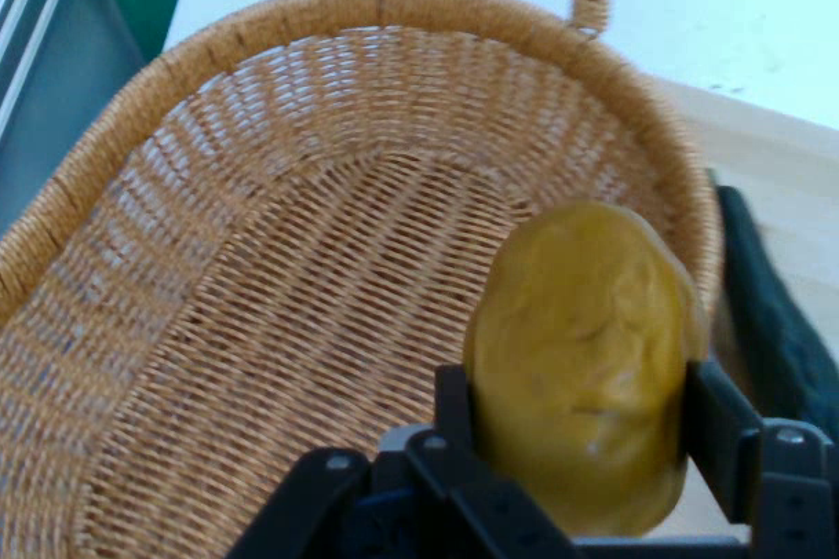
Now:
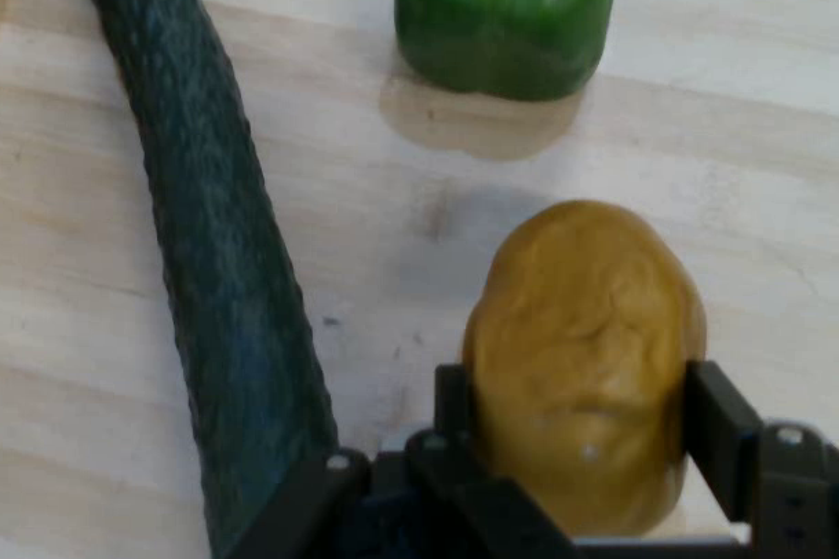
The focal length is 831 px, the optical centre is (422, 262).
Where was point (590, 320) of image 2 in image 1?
moved
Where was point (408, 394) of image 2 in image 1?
out of view
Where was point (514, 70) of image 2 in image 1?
out of view
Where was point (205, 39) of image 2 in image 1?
out of view
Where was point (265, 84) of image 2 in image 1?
out of view
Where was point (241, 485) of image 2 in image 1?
out of view
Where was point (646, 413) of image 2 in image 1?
moved
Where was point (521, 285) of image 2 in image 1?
moved
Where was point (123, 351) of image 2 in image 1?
out of view
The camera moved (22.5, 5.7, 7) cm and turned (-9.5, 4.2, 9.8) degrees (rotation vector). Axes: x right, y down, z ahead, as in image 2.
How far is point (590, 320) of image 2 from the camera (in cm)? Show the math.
Same point in image 1: it moved, so can't triangulate
Depth by eye ≈ 16.7 cm
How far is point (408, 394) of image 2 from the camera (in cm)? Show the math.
Same point in image 1: out of view, so can't triangulate
Depth by eye ≈ 25.4 cm
